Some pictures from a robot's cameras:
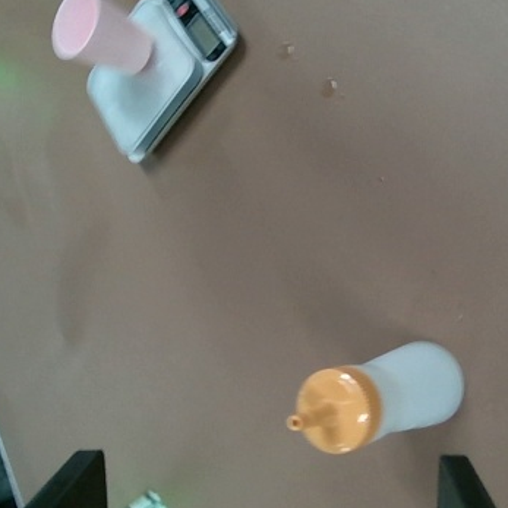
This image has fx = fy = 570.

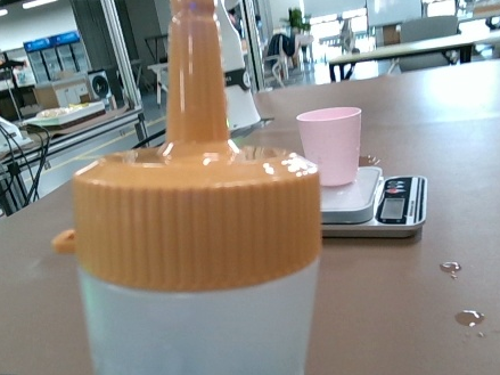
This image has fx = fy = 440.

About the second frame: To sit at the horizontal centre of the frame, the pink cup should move left.
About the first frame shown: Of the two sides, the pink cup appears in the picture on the left.
